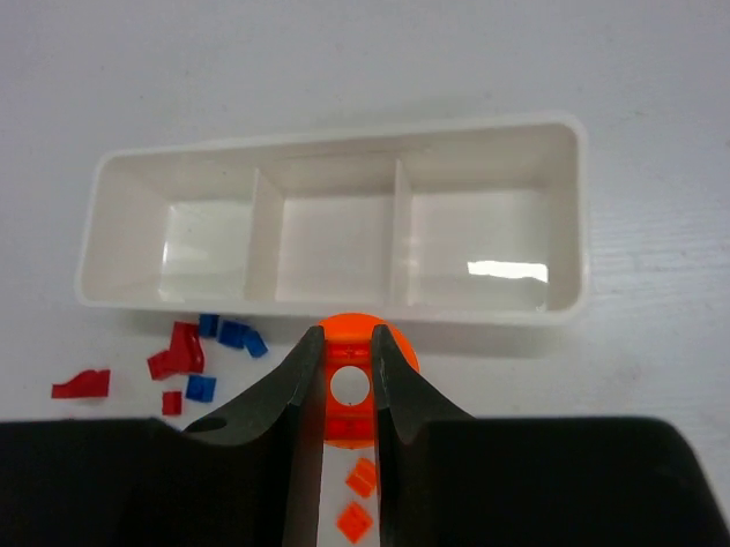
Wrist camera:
Q: What is the distance between the camera and pixel 66,368? A rough figure will do.
A: About 13 inches.
Q: How far away from the viewer does pixel 16,39 sit? A rough figure will do.
A: About 17 inches.
Q: Tell me how far it is between pixel 16,39 and pixel 538,179. A rough figure will do.
A: About 19 inches.
Q: Determine whether pixel 538,179 is located at a distance greater than 5 inches from the camera. Write 1 for yes and 0 for no.
A: 1
Q: From where this photo was taken, how far away is pixel 196,194? A rough figure will do.
A: About 13 inches.
Q: How far from pixel 196,194 is pixel 419,57? A rough figure will do.
A: About 7 inches.
Q: Where along the depth axis is pixel 419,57, counting from the camera? A rough figure will do.
A: About 12 inches.
Q: Relative to the camera, is pixel 176,214 farther off than pixel 74,508? Write 1 for yes and 0 for no.
A: 1
